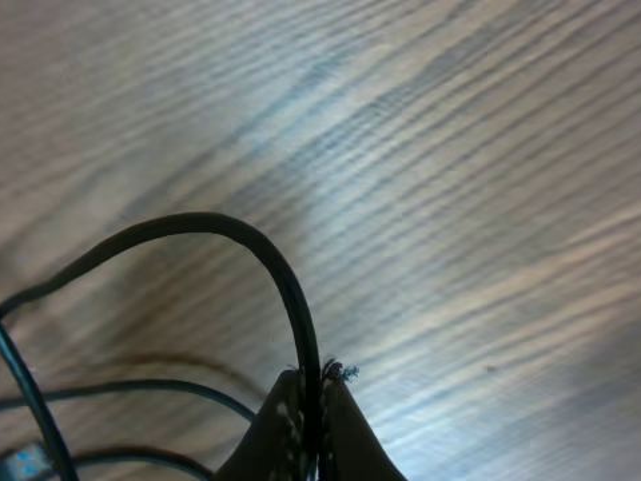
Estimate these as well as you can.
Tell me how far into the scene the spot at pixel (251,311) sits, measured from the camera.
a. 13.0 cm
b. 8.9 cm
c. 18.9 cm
c.

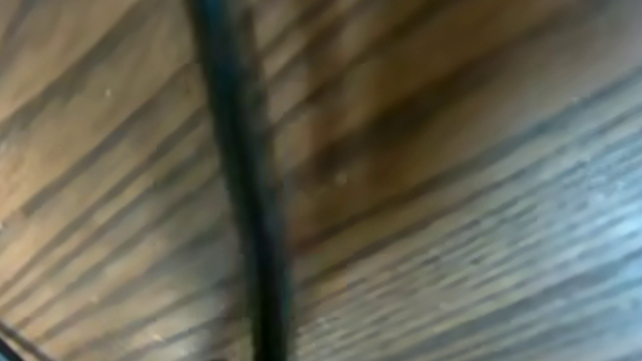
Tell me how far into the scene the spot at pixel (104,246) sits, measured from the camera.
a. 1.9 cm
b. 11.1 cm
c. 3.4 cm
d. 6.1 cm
b.

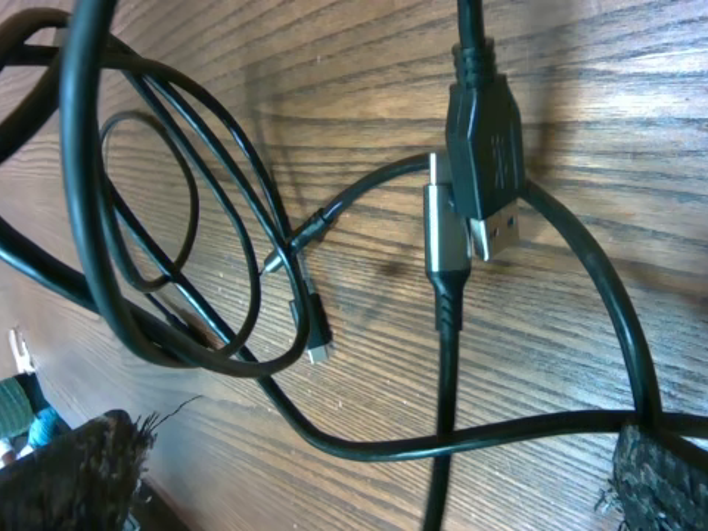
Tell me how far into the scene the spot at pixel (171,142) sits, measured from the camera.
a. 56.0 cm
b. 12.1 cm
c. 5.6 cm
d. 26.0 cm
d.

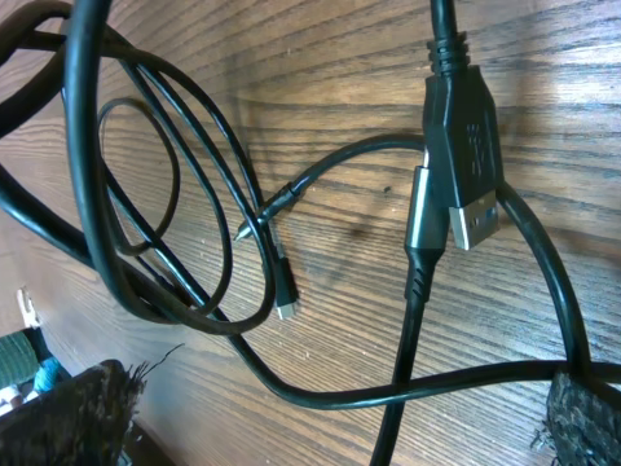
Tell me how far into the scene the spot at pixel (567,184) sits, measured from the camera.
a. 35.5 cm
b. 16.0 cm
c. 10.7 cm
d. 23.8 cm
c.

